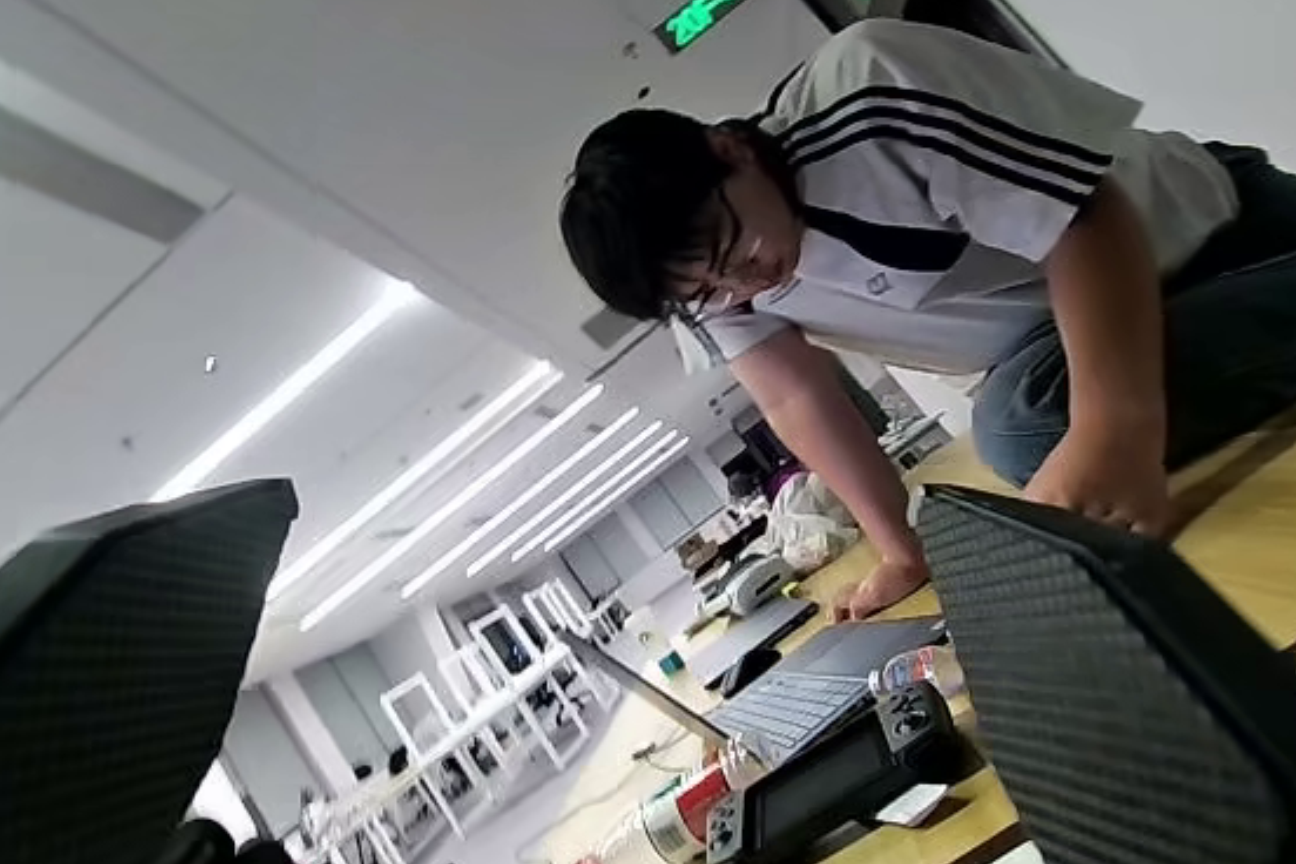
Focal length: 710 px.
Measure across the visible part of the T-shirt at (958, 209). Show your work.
Actual span ≈ 36.8 cm
Edge pixels: (952, 372), (965, 37)
Span in pixels = √((965 - 952)² + (372 - 37)²) = 335 px
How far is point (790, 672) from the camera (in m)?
0.87
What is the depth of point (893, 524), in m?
0.90
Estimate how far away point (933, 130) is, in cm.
70.2
